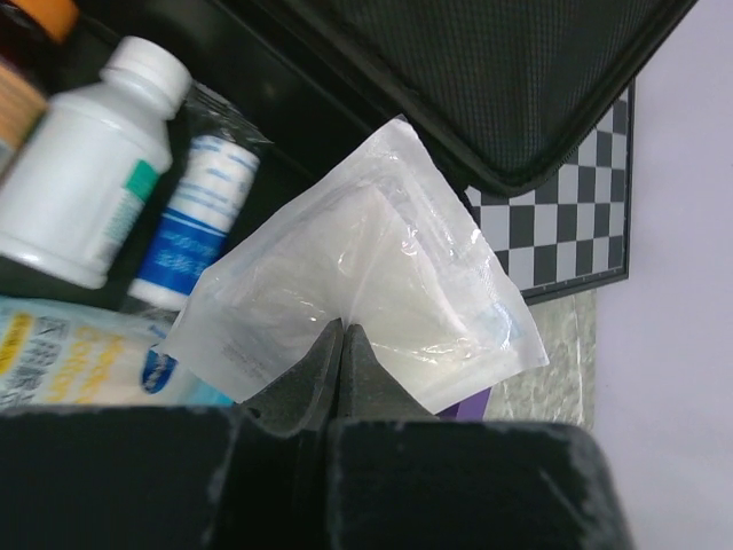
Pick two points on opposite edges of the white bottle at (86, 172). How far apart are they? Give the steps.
Real span: about 9.9 cm
Edges: (34, 267), (157, 46)
Apparent span = sqrt((157 - 34)^2 + (267 - 46)^2) = 253 px
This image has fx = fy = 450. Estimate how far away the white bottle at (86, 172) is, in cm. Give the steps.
Distance from the camera = focal length * real span / apparent span = 450 * 9.9 / 253 = 17.6 cm
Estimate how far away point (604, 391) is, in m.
0.552
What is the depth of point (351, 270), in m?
0.153
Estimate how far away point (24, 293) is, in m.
0.182
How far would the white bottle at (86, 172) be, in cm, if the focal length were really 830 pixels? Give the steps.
Distance from the camera = focal length * real span / apparent span = 830 * 9.9 / 253 = 32.5 cm
